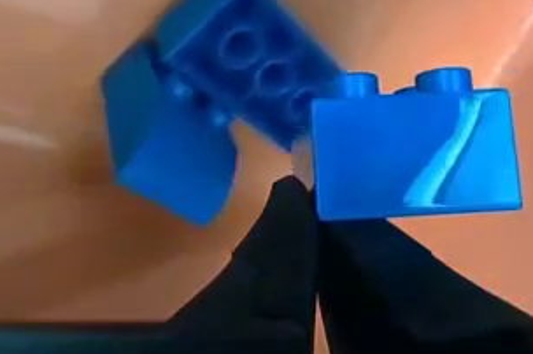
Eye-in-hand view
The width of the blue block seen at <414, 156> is 0.8in.
